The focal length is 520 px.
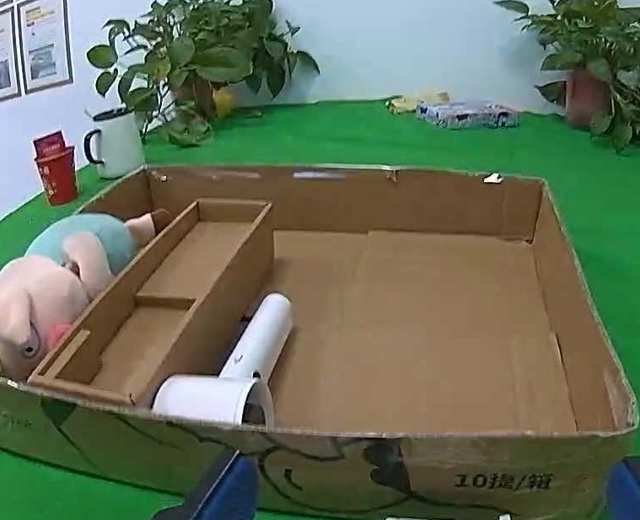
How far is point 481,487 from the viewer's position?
214 millimetres

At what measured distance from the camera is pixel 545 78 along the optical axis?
1.135 meters

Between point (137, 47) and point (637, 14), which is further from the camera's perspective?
point (137, 47)

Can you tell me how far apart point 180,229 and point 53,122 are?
1.384 m

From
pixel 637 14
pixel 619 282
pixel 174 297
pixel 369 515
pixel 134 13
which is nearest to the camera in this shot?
pixel 369 515

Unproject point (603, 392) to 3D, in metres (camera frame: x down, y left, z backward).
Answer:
(0.068, -0.146, -0.234)

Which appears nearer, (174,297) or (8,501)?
(8,501)

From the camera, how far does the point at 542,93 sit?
3.749 ft

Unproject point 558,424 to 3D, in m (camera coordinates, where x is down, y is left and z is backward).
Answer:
(0.100, -0.143, -0.280)

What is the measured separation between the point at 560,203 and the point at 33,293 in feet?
1.966

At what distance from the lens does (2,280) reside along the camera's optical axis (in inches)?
12.15

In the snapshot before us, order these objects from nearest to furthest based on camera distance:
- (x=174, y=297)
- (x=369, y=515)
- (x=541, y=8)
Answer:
1. (x=369, y=515)
2. (x=174, y=297)
3. (x=541, y=8)

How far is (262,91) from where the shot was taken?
4.166 ft

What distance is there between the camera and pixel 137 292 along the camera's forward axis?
0.378 metres

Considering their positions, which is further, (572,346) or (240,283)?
(240,283)

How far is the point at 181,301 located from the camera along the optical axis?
37.1cm

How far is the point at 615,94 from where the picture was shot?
0.874 metres

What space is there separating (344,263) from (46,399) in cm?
30.3

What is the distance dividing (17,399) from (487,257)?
407 mm

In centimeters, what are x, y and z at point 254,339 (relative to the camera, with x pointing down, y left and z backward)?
(5.0, 4.3, -33.1)

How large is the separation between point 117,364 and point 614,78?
985 millimetres

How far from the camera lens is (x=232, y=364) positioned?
303mm

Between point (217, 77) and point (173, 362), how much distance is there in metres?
0.844
